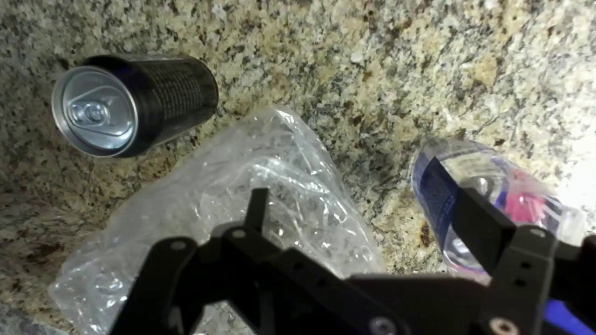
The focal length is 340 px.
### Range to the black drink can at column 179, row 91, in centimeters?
23.6 cm

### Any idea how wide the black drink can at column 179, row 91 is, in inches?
2.5 in

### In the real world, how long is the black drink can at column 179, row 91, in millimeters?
122 mm

